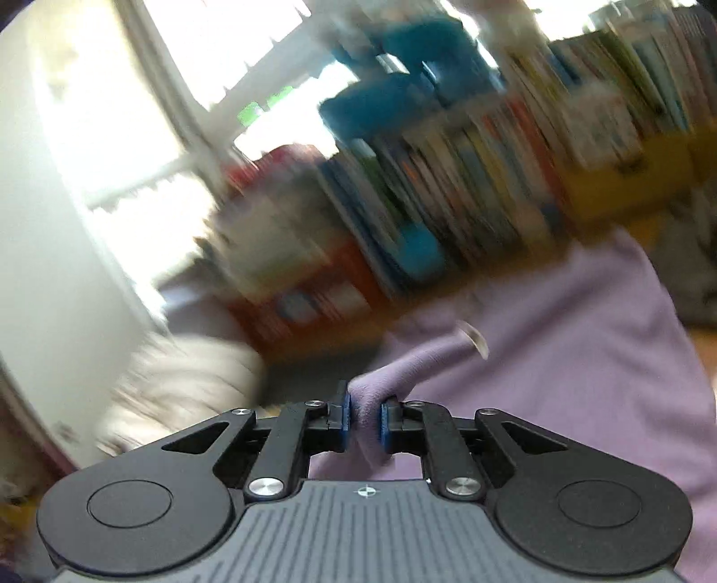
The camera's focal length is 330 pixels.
- Need to know the nearer one: the spot at pixel (x=210, y=237) or the spot at pixel (x=580, y=146). Answer in a sentence.
- It's the spot at pixel (x=580, y=146).
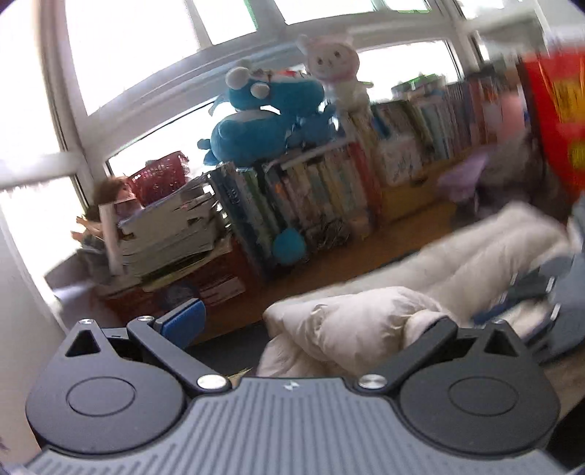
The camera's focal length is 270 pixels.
- Need to know the nearer one: the spot at pixel (x=407, y=412) or the spot at pixel (x=497, y=66). Answer in a sentence.
- It's the spot at pixel (x=407, y=412).
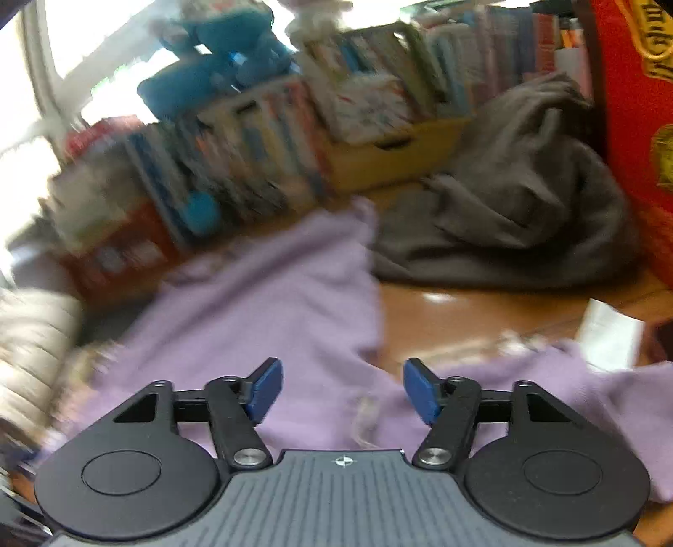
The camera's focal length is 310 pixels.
- Need to know the nearer one: the spot at pixel (x=137, y=168) or the spot at pixel (x=147, y=395). Answer in a sentence.
- It's the spot at pixel (x=147, y=395).
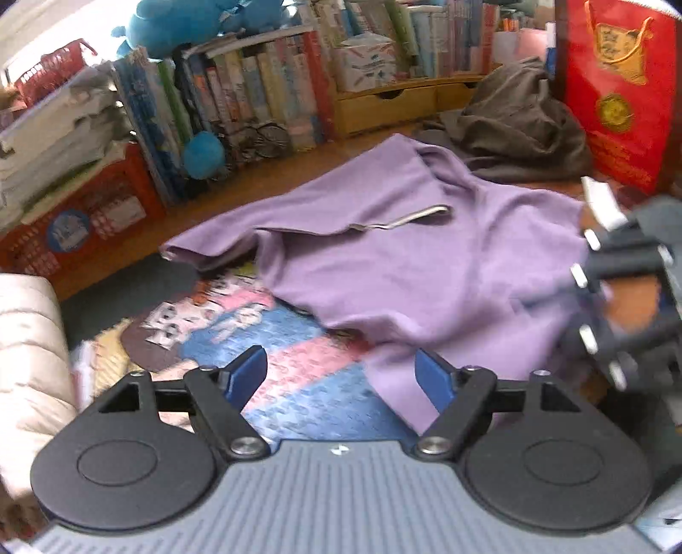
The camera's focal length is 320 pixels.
- Need to know the nearer one: the spot at pixel (x=498, y=443) or the spot at pixel (x=384, y=200). Answer in a sentence.
- It's the spot at pixel (x=498, y=443).
